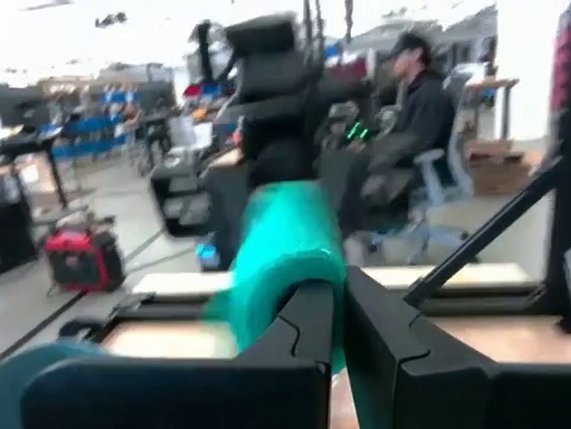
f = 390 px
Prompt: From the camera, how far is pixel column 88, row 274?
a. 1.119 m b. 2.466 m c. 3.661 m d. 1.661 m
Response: b

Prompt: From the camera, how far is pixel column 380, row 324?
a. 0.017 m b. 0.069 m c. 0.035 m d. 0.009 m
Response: b

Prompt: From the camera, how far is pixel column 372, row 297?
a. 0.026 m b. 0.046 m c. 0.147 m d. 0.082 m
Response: d

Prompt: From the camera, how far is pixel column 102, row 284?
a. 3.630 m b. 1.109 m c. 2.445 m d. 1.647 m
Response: c

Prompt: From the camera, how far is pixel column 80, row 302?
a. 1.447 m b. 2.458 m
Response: b

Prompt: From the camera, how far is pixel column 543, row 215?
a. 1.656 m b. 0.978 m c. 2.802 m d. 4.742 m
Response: c

